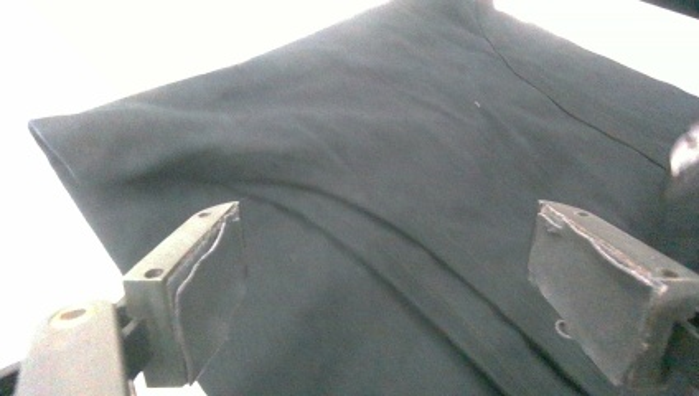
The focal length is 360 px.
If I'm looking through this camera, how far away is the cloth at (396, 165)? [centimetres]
21.0
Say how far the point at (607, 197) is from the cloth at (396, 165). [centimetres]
12.4
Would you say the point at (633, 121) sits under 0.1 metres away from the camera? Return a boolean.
false
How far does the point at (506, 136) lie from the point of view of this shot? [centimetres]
23.3
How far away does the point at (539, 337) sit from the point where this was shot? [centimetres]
15.3
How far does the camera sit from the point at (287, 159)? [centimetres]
20.6
